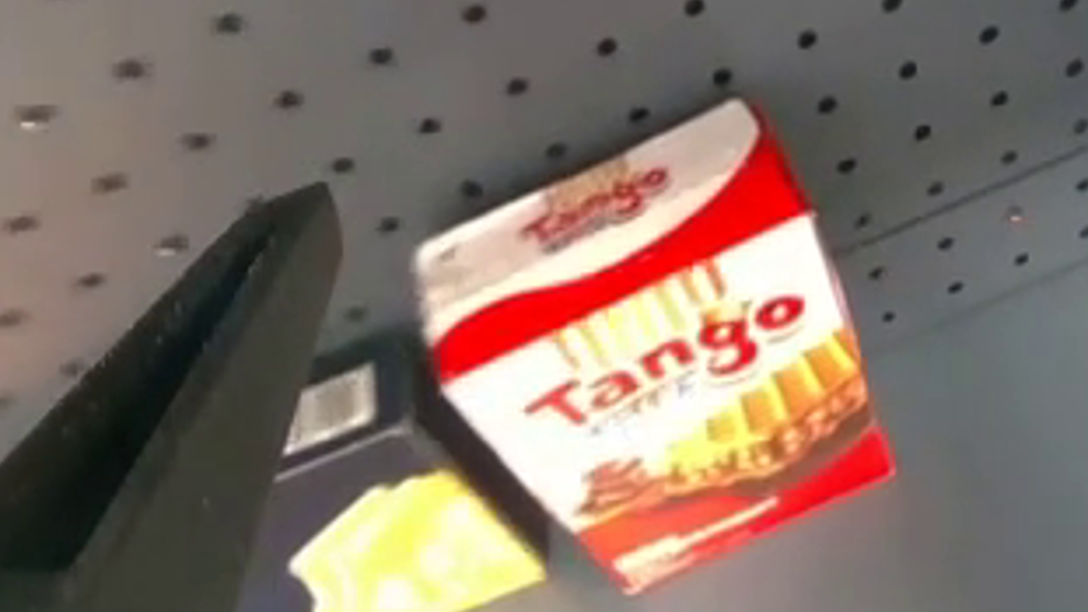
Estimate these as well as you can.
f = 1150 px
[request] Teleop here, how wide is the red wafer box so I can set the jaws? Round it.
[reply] 4in
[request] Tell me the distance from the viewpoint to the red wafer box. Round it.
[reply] 11in
